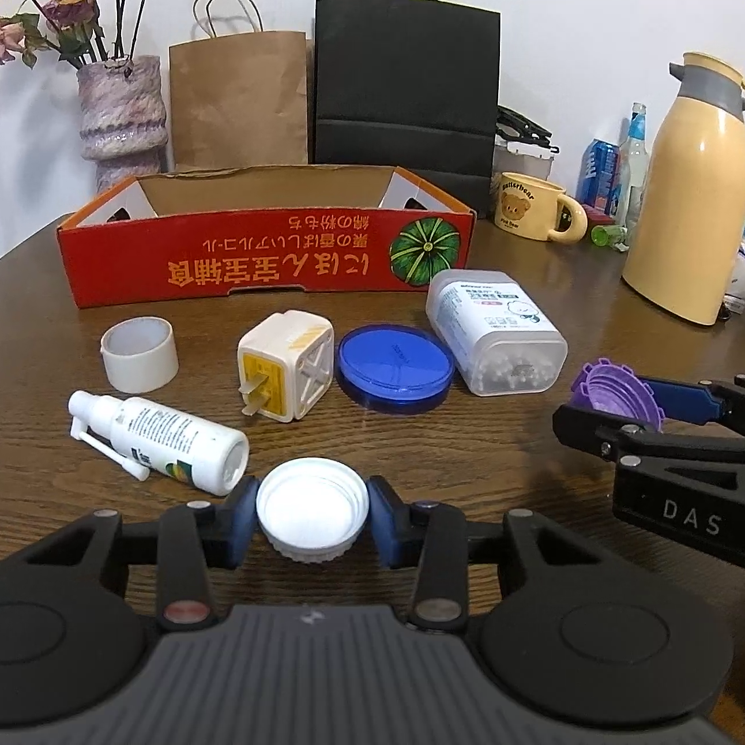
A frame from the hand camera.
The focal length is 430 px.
Prompt: Please identify which of the open red cardboard box and the cream plug adapter is nearest the camera.
Response: The cream plug adapter.

Prompt: Please report the distance between the lens and the white spray bottle. In m, please.
Response: 0.168 m.

Prompt: Can you estimate how wide the cream plug adapter actually is in m?
Response: 0.051 m.

Prompt: the white bottle cap or the blue round lid nearer to camera
Response: The white bottle cap.

